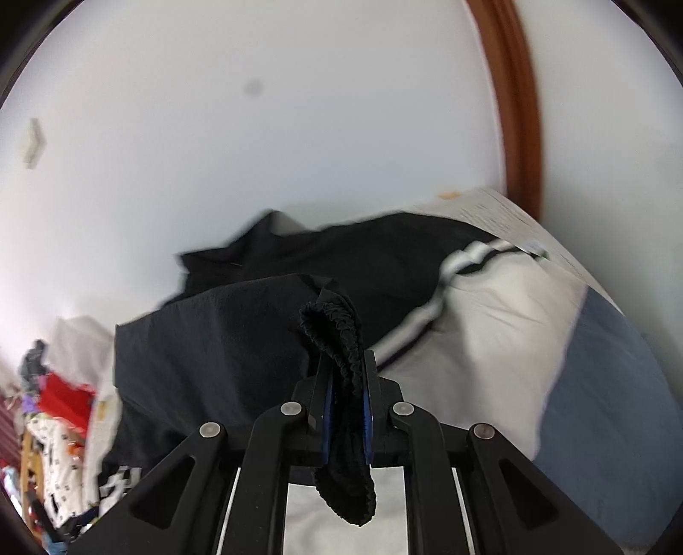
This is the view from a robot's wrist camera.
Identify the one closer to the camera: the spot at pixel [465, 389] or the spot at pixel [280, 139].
The spot at pixel [465, 389]
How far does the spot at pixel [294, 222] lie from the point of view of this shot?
41.0 centimetres
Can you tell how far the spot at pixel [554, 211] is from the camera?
33.3 centimetres
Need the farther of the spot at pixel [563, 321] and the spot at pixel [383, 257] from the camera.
The spot at pixel [383, 257]
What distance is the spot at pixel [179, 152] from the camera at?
29.3 centimetres
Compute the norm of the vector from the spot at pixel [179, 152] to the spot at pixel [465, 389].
46.4 centimetres
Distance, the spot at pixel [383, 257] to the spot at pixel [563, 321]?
22.2 centimetres
